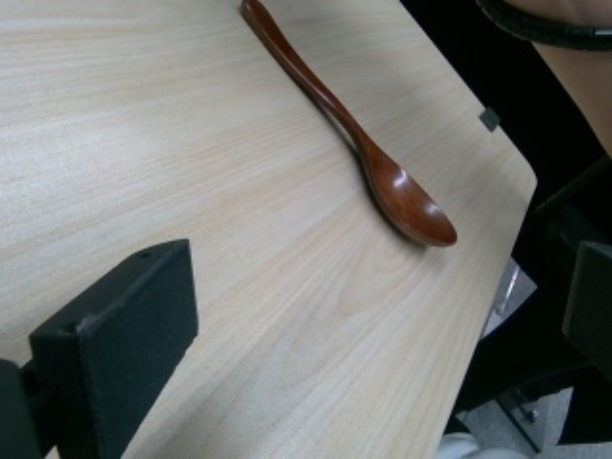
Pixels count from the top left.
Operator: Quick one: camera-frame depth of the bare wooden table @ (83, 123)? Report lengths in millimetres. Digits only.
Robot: 152
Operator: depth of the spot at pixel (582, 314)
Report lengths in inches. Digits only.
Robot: 3.4
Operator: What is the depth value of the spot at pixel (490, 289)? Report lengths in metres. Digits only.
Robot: 0.252
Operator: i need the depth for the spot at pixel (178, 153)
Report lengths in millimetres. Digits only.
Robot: 169
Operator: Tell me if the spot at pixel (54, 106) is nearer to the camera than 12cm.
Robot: no
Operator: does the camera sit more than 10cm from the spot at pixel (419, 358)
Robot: yes
